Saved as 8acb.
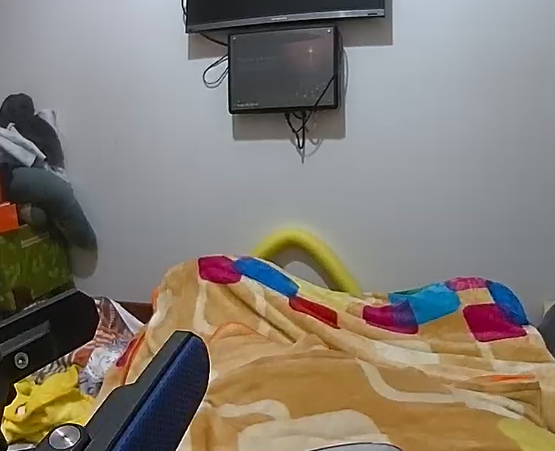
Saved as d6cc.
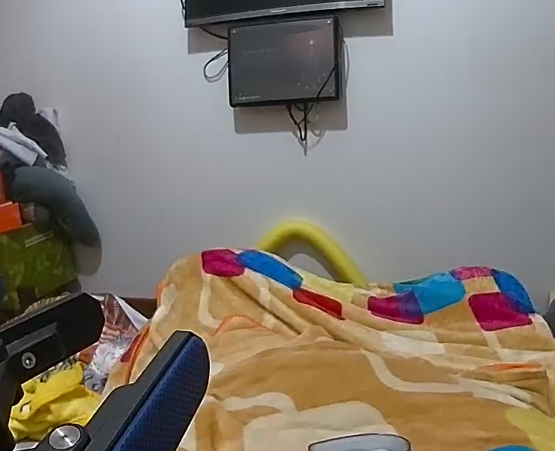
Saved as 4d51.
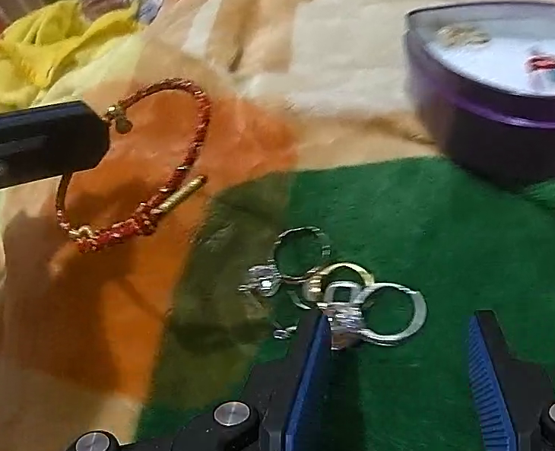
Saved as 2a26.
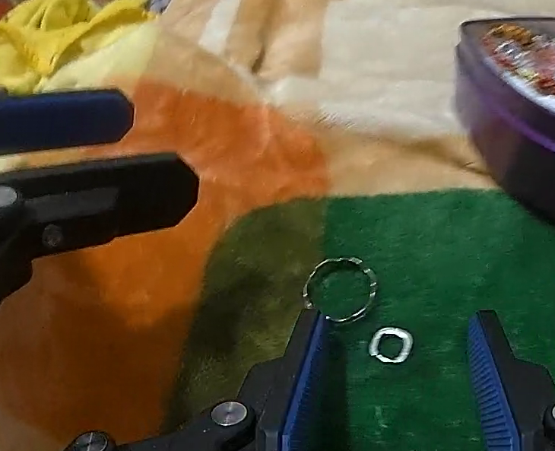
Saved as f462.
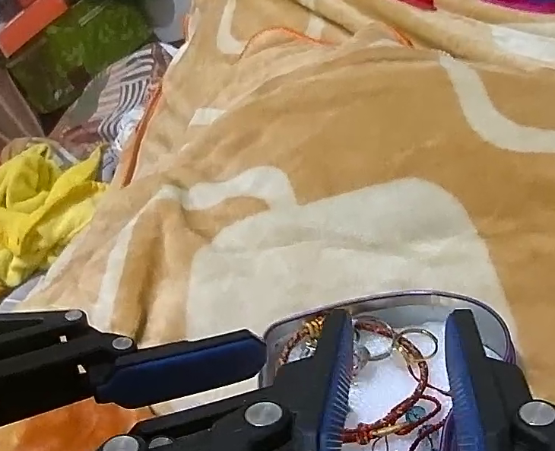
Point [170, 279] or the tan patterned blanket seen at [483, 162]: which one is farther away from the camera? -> From the camera's viewpoint, the farther of point [170, 279] and the tan patterned blanket seen at [483, 162] is point [170, 279].
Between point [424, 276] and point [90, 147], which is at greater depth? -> From the camera's viewpoint, the farther of point [424, 276] and point [90, 147] is point [90, 147].
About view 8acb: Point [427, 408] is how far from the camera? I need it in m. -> Point [427, 408] has a depth from the camera of 0.53m.
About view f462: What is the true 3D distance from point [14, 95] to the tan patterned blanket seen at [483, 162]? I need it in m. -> Measured in 3D, the distance from point [14, 95] to the tan patterned blanket seen at [483, 162] is 1.93m.
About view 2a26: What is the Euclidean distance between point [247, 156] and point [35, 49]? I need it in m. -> Taking depth into account, point [247, 156] and point [35, 49] are 0.54m apart.
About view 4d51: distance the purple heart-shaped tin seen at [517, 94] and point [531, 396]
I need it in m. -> The distance from the purple heart-shaped tin seen at [517, 94] to point [531, 396] is 0.09m.
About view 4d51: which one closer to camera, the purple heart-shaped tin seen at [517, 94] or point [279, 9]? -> When the purple heart-shaped tin seen at [517, 94] and point [279, 9] are compared by distance to the camera, the closer is the purple heart-shaped tin seen at [517, 94].
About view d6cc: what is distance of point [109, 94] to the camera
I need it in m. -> The distance from the camera to point [109, 94] is 1.81m.
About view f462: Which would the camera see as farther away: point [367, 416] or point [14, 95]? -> Between point [367, 416] and point [14, 95], the more distant from the lens is point [14, 95].
